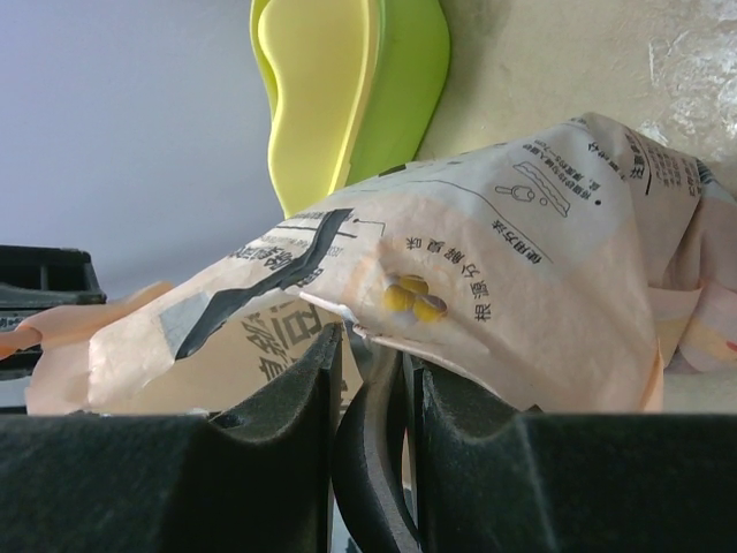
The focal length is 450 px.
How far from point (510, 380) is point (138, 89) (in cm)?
74.0

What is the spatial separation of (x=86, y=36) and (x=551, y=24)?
619 mm

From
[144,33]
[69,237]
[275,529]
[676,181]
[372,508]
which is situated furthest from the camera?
[69,237]

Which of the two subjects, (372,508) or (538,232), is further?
(538,232)

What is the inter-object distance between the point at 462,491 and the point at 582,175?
0.13m

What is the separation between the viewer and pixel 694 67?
0.696 feet

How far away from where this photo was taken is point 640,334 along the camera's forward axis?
0.13 m

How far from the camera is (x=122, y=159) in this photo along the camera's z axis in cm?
71.5

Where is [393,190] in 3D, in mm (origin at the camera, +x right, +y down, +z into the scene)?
(6, -32, 157)

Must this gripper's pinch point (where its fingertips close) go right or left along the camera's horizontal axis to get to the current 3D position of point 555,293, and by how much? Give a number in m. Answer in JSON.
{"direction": "right", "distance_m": 0.053}

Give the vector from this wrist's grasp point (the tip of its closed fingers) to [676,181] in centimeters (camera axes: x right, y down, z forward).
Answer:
(11.2, -5.3, 1.6)

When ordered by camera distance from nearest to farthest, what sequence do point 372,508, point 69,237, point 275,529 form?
point 275,529 → point 372,508 → point 69,237

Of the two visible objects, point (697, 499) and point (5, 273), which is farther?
point (5, 273)

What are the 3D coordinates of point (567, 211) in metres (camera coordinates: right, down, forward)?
(0.062, -0.023, 0.146)

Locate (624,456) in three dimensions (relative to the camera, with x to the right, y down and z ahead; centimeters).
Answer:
(1.8, 1.3, 3.2)

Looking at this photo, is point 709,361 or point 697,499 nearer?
point 697,499

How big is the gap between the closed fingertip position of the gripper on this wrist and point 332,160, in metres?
0.31

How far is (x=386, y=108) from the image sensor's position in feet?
1.30

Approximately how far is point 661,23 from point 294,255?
0.737 feet

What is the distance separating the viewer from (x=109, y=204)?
2.464 feet

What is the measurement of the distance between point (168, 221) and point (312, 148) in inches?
19.46

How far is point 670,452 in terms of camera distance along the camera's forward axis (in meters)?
0.03

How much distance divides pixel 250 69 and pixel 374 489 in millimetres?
733

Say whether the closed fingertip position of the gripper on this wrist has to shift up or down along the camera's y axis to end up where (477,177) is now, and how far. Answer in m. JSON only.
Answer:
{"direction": "up", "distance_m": 0.051}

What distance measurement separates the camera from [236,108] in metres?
0.72

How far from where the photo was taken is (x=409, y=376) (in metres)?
0.12

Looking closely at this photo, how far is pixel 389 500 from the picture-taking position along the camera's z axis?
0.10 metres
